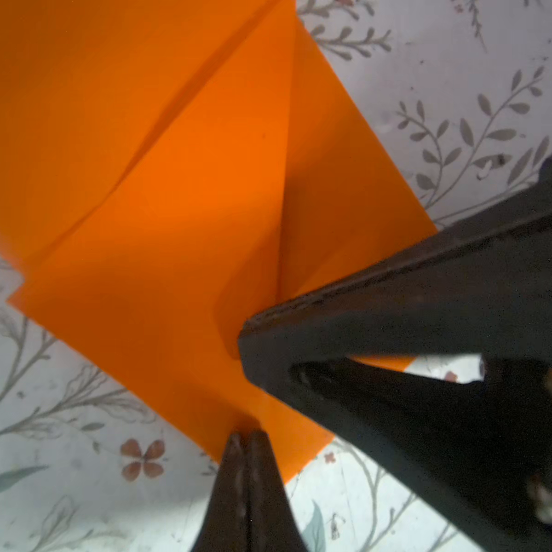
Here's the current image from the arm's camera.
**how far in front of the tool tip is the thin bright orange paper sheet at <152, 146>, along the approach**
The approach depth from the fingertips to the thin bright orange paper sheet at <152, 146> is about 2.6 cm.

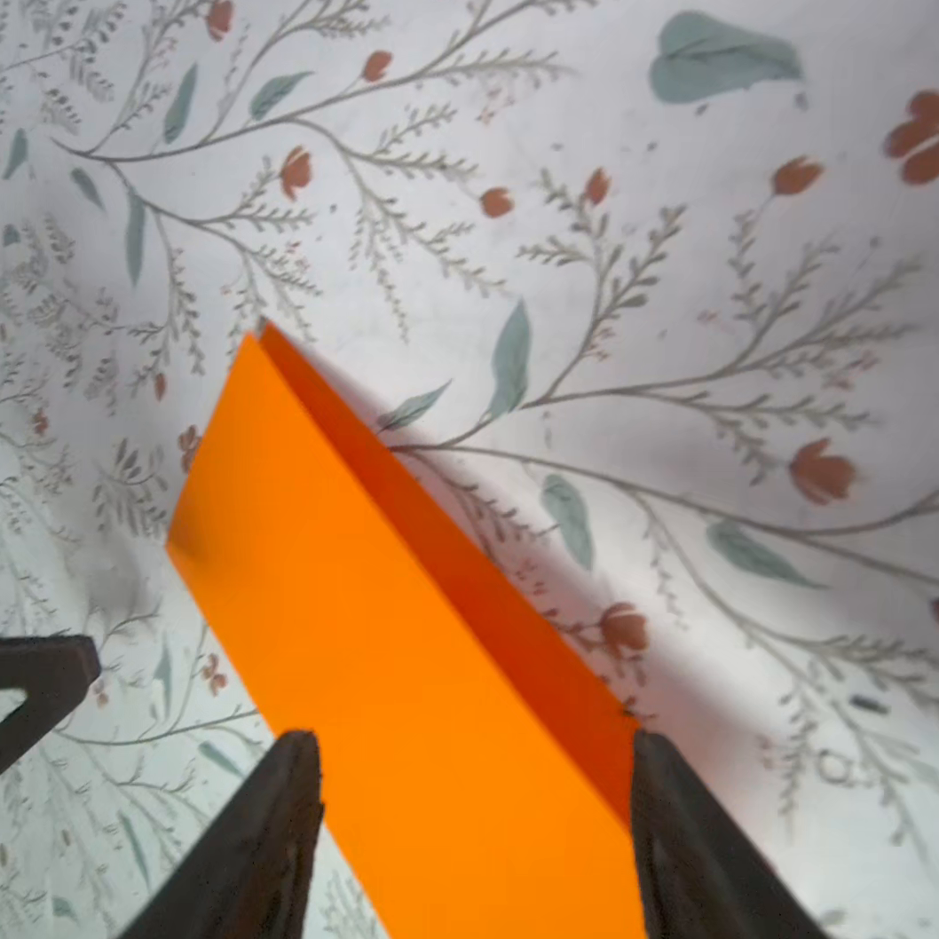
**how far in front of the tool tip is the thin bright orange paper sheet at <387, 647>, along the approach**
The approach depth from the fingertips to the thin bright orange paper sheet at <387, 647> is about 5.6 cm.

